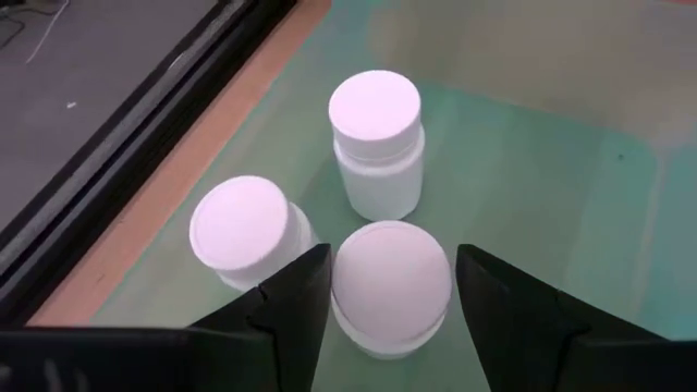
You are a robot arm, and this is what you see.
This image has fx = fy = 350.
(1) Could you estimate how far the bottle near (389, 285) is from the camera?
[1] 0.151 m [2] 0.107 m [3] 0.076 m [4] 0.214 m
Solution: [2] 0.107 m
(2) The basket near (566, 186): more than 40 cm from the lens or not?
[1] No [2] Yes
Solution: [1] No
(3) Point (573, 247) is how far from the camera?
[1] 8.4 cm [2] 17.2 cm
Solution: [2] 17.2 cm
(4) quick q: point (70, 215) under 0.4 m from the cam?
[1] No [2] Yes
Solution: [2] Yes
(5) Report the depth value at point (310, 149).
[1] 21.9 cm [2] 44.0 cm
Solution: [1] 21.9 cm
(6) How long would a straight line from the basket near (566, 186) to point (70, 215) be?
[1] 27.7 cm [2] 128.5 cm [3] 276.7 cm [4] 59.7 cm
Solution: [1] 27.7 cm
